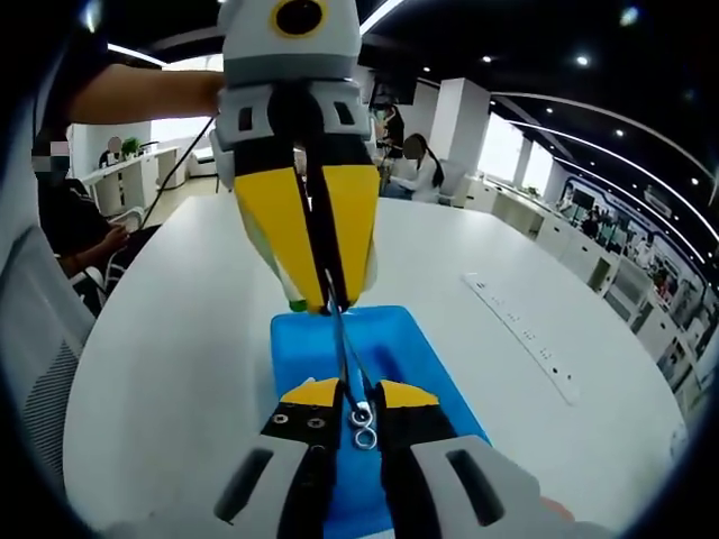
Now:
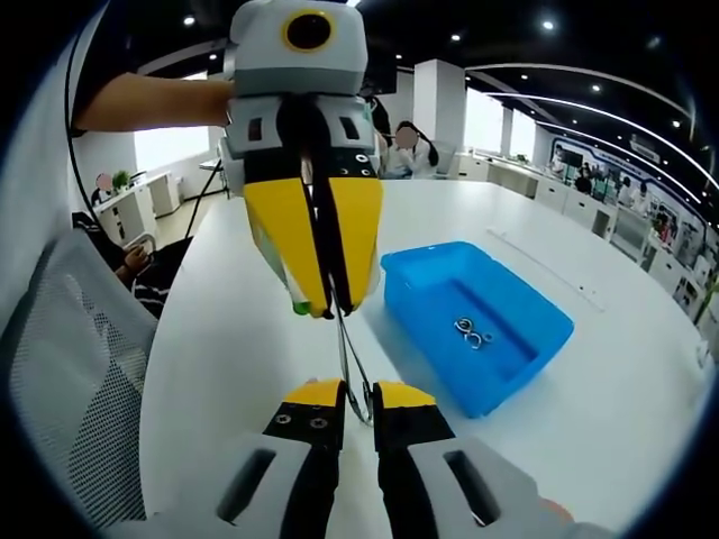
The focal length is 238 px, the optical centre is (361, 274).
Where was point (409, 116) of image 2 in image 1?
[425, 131]
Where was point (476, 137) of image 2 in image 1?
[491, 163]
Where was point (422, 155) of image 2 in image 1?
[427, 173]
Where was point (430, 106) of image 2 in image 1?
[450, 124]
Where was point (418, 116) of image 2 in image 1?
[435, 133]
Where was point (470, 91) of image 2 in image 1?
[493, 116]
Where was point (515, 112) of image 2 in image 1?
[534, 145]
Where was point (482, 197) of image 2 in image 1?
[473, 231]
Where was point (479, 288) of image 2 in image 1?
[404, 366]
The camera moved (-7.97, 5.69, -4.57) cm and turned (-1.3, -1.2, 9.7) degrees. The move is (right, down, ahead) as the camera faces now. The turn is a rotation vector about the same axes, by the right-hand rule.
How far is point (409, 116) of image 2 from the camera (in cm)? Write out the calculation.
In image 1: (425, 131)
Lens distortion: too large to triangulate
Estimated depth ≈ 374.7 cm
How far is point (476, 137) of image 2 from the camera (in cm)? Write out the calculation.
In image 1: (491, 163)
Lens distortion: too large to triangulate
Estimated depth ≈ 399.7 cm
